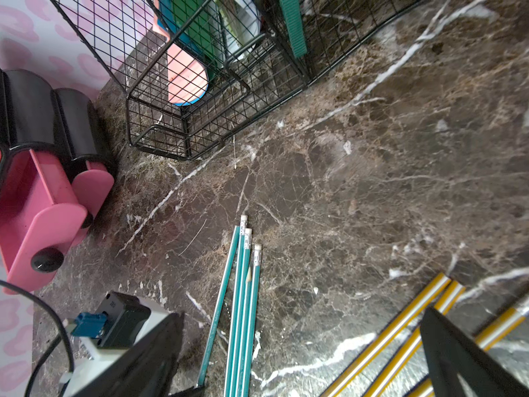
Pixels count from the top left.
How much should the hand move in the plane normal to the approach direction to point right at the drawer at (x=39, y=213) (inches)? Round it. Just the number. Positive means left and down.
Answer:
(12, 2)
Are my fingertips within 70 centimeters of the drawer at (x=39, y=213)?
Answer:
Yep
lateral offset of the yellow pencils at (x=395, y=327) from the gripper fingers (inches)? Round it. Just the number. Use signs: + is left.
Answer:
-3
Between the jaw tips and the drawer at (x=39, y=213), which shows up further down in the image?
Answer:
The jaw tips
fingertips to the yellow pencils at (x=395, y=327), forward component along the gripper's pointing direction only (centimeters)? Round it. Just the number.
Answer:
4
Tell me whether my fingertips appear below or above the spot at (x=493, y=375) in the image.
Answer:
Above
